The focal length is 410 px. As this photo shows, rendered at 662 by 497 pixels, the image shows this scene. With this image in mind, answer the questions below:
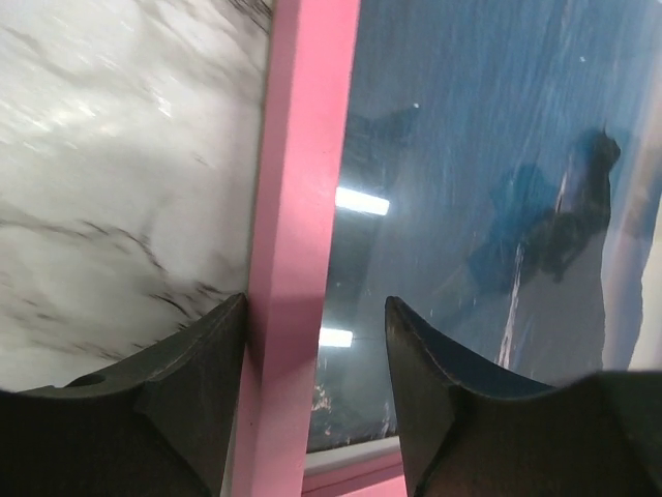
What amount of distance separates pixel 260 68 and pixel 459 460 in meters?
0.132

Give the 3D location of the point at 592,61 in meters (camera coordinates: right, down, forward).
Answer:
(0.146, -0.109, 0.227)

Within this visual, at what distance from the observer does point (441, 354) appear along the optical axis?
0.296 feet

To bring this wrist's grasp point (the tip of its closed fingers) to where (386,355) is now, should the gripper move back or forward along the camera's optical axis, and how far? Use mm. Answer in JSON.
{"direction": "forward", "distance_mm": 42}

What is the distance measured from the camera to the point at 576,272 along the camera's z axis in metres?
0.261

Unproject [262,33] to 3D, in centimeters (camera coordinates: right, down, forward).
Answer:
(-2.5, -7.6, 13.8)

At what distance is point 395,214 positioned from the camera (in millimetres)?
175

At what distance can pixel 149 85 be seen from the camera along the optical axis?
12.4 centimetres

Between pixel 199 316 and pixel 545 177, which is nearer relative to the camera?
pixel 199 316

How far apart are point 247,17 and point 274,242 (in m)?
0.077

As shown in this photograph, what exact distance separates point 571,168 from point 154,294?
0.760ft

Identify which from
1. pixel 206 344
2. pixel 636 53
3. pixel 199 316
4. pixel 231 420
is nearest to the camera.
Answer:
pixel 206 344

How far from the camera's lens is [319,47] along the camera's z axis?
12.4 centimetres

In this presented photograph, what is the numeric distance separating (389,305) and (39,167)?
113 mm

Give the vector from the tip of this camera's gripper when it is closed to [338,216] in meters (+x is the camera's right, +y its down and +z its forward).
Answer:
(0.008, -0.033, 0.014)

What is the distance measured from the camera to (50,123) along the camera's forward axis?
0.113m

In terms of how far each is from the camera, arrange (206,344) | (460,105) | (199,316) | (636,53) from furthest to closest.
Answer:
(636,53), (460,105), (199,316), (206,344)

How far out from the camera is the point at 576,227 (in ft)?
0.821

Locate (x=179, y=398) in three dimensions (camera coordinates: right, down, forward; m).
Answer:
(-0.032, 0.029, 0.082)

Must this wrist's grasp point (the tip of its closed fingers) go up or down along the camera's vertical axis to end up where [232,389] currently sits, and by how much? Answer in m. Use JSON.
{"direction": "down", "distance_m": 0.022}

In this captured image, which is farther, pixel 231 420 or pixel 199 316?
pixel 199 316

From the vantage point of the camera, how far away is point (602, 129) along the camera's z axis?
244mm

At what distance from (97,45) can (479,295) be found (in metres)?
0.194

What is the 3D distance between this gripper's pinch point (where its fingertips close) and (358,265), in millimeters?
31

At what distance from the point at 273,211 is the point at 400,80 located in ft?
0.265

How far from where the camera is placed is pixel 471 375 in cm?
7.7
